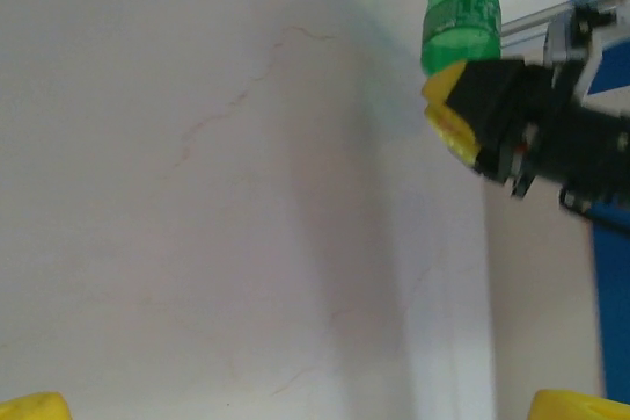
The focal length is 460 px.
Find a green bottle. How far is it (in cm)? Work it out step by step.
Location: (463, 14)
Opposite edges: (424, 20), (499, 22)
Span in pixels = √((499 - 424)² + (22 - 20)²) = 75 px
Actual span ≈ 5.6 cm
Distance from the camera = focal length × actual span / span in pixels = 460 × 5.6 / 75 = 34.3 cm
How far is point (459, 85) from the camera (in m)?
0.323
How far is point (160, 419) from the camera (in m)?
0.212
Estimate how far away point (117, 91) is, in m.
0.209
